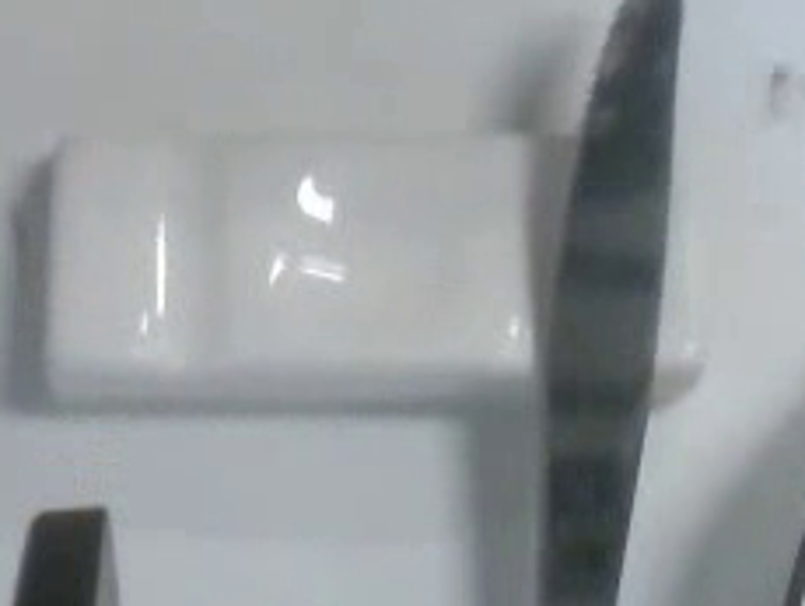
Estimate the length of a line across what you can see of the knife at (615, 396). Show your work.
Actual size: about 1.7 cm
Endpoints: (546, 391), (654, 400)
Size in the image = sqrt((654 - 546)^2 + (400 - 391)^2) = 108 px
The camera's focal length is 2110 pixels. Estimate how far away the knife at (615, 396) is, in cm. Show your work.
Distance = focal length * actual size / size in the image = 2110 * 1.7 / 108 = 33.2 cm
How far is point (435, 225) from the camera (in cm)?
33.7
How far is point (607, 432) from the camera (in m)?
0.330
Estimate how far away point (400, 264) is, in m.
0.335
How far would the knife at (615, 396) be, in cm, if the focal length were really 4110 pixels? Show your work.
Distance = focal length * actual size / size in the image = 4110 * 1.7 / 108 = 64.7 cm
